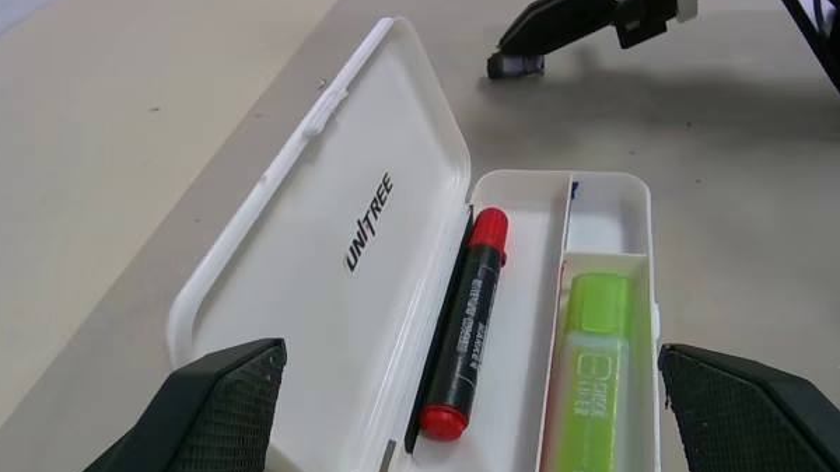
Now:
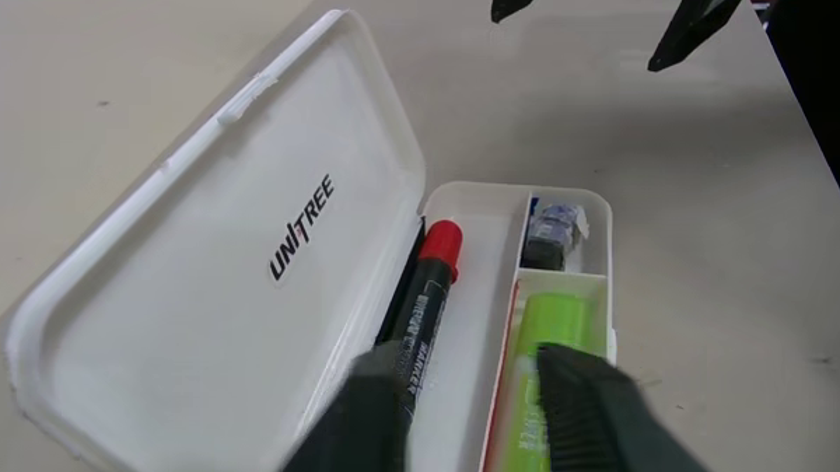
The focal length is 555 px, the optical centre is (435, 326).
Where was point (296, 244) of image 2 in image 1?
[365, 238]
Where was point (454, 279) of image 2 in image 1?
[503, 262]
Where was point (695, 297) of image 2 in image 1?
[732, 270]
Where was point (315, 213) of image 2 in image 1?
[379, 209]
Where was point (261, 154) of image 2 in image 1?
[333, 160]
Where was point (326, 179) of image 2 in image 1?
[386, 177]
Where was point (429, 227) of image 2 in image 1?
[476, 215]
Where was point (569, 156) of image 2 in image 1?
[604, 138]
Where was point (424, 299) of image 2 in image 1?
[479, 282]
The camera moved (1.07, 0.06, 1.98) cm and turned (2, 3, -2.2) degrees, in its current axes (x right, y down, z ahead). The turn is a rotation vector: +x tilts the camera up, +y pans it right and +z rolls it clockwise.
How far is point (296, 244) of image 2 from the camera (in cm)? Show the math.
Match in image 1: (365, 238)
Lens distortion: small
With the camera's turn undone = (365, 238) rotated by (-2, -3, 2.2) degrees = (339, 254)
Disparity in x = 339 - 296 = 43 px
Pixels from centre = 339 - 435 = -96 px
Depth = (focal length · move right - pixels from centre · move ahead) / disparity = (555 · 1.07 - (-96) · 1.98) / 43 = (593.85 - (-190.08)) / 43 = 783.93 / 43 = 18.2 cm
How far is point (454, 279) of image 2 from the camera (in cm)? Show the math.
Match in image 1: (503, 262)
Lens distortion: small
With the camera's turn undone = (503, 262) rotated by (-2, -3, 2.2) degrees = (476, 284)
Disparity in x = 476 - 454 = 22 px
Pixels from centre = 476 - 435 = 41 px
Depth = (focal length · move right - pixels from centre · move ahead) / disparity = (555 · 1.07 - 41 · 1.98) / 22 = (593.85 - 81.18) / 22 = 512.67 / 22 = 23.3 cm
